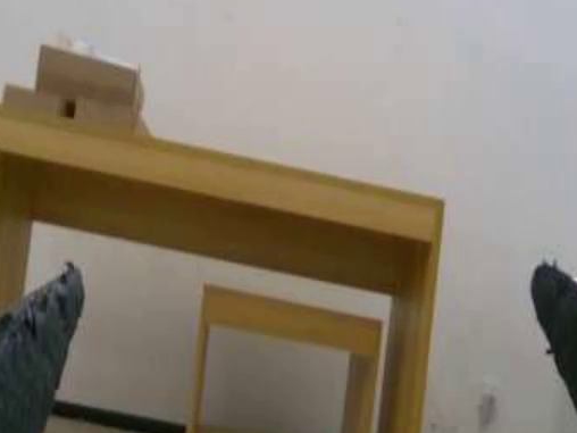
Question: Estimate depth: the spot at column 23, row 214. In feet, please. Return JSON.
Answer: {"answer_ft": 5.9}

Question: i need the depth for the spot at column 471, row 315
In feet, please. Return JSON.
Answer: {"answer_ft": 7.5}

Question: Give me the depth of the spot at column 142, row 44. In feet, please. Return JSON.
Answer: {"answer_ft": 7.3}

